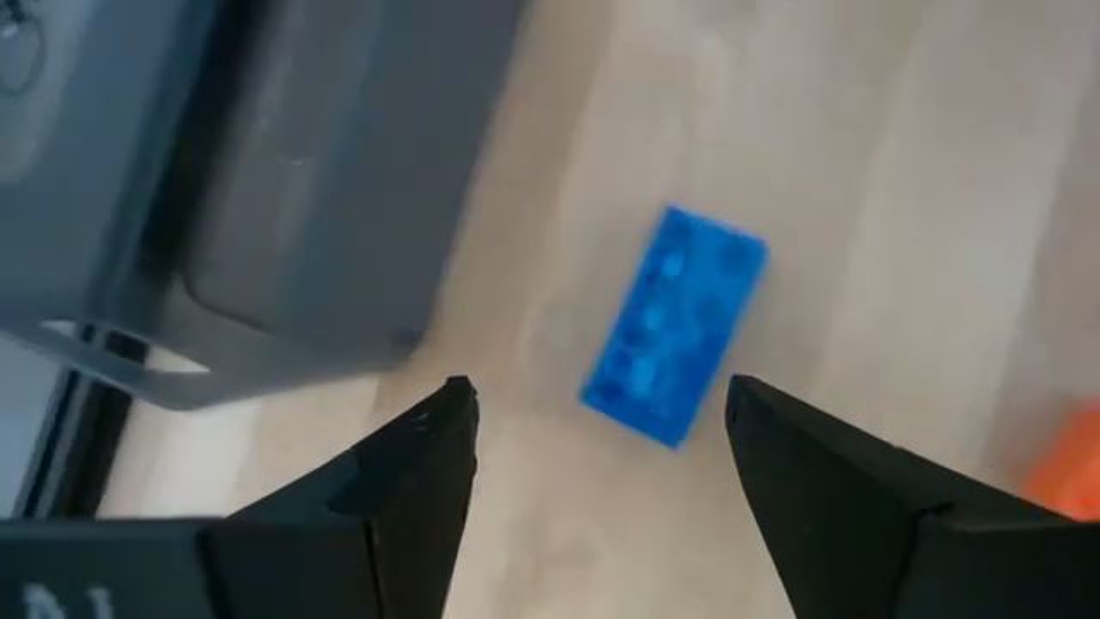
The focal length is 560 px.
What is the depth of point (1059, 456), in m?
0.142
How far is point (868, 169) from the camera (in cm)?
16.4
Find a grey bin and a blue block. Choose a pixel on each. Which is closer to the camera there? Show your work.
Grey bin: pixel (310, 172), depth ~ 21.9 cm
Blue block: pixel (676, 324), depth ~ 15.5 cm
Compare the depths: 15.5 < 21.9
Closer: blue block
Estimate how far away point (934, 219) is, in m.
0.158
